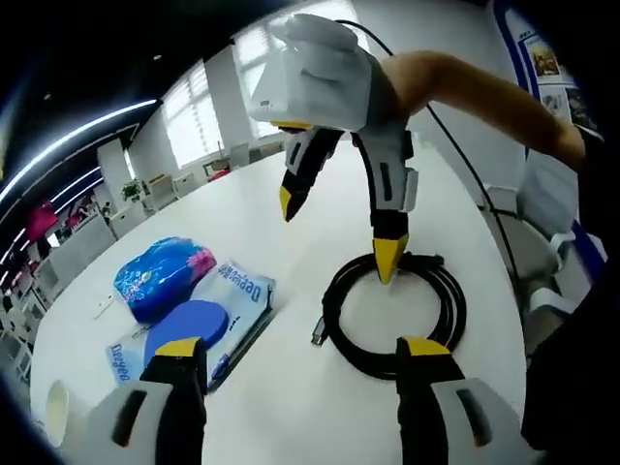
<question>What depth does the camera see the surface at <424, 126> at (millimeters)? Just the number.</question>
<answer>1462</answer>
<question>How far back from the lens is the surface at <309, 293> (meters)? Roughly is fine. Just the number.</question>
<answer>0.20</answer>
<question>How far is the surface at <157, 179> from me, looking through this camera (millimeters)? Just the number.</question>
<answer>2269</answer>
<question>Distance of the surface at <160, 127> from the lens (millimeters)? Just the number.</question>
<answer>3162</answer>
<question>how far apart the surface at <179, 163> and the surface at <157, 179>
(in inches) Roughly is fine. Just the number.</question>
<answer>62</answer>
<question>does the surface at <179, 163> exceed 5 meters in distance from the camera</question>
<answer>no</answer>
